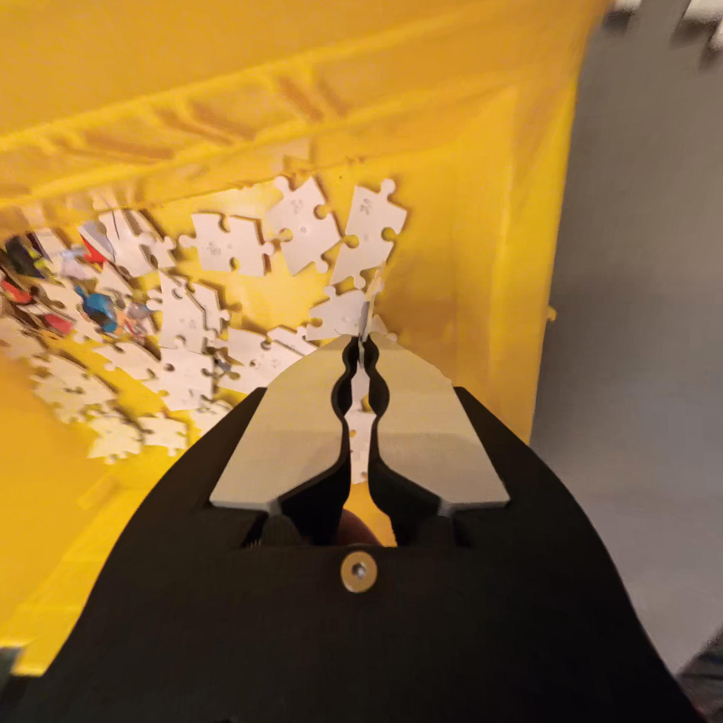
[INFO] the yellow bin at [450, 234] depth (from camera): 0.13 m
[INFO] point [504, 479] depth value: 0.07 m
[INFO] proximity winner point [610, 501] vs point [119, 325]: point [119, 325]
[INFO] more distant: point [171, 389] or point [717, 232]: point [171, 389]
